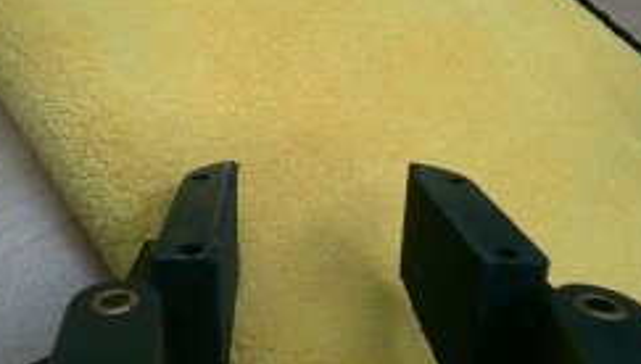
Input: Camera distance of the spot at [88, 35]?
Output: 10.7 cm
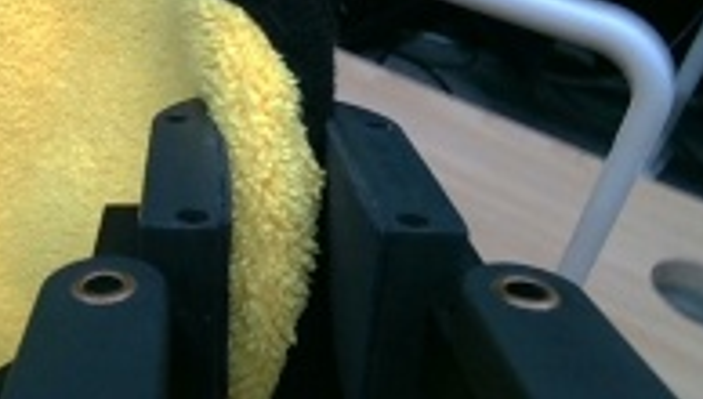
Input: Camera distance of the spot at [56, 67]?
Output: 13.6 cm
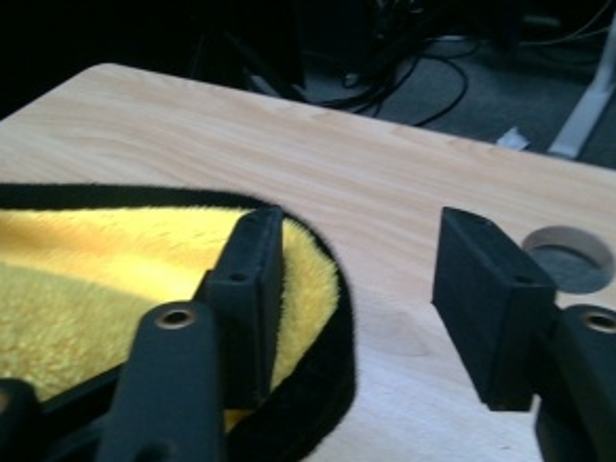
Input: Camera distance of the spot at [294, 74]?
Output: 171.5 cm
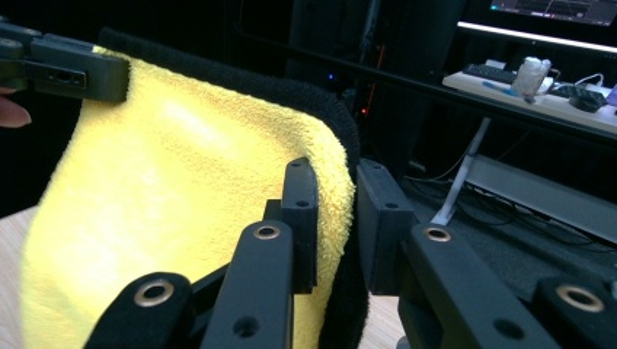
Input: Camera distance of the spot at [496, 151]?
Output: 159.6 cm
